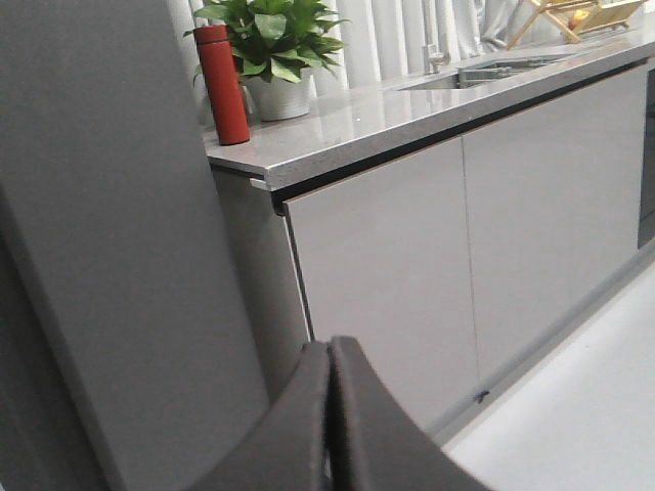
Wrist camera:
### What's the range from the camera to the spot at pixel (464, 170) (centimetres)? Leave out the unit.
115

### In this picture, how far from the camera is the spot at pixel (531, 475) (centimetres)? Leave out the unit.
114

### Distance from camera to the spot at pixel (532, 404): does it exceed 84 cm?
yep

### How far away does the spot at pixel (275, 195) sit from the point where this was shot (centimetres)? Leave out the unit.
85

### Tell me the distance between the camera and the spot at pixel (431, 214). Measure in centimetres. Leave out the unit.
111

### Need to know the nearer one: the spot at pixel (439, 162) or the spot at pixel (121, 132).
spot at pixel (121, 132)

